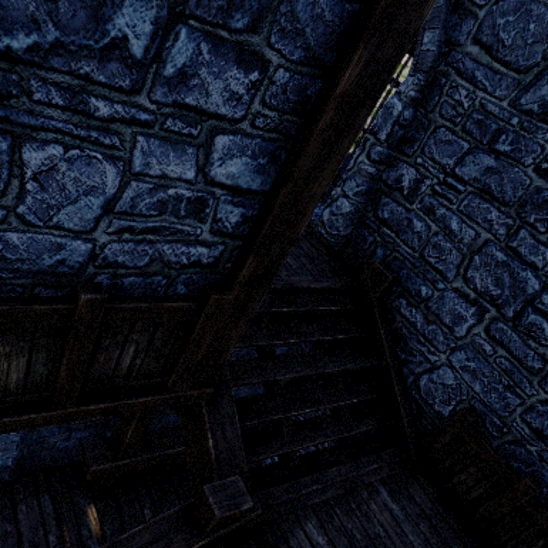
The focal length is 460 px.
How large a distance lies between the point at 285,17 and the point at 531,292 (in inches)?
168

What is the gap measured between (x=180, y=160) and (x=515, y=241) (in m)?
4.34

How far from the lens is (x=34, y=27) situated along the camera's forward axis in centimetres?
179

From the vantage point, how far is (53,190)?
221 centimetres

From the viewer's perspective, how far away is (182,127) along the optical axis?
2393 mm

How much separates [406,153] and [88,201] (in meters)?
5.12

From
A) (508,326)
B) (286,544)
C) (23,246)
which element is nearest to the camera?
(23,246)

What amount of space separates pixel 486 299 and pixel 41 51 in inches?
206

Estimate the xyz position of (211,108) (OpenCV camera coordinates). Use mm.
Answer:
(-337, -824, 2416)

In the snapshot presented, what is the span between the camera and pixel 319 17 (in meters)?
2.44

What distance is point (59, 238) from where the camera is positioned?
2.39 metres

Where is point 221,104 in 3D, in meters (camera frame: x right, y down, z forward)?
(-0.29, -0.85, 2.43)

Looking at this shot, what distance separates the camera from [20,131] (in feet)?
6.47

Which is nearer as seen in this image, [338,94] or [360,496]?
[338,94]

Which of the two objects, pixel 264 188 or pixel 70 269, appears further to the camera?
pixel 264 188

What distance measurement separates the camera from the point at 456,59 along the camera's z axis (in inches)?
241

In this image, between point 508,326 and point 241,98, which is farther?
point 508,326

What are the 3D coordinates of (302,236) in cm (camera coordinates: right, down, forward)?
(39, -53, 727)

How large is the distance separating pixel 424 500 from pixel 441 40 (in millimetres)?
5624

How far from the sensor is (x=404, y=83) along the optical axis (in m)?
6.46

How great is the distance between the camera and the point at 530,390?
17.2 feet

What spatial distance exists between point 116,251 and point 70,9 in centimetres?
122

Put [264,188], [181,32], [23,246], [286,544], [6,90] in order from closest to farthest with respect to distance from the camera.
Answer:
[6,90]
[181,32]
[23,246]
[264,188]
[286,544]
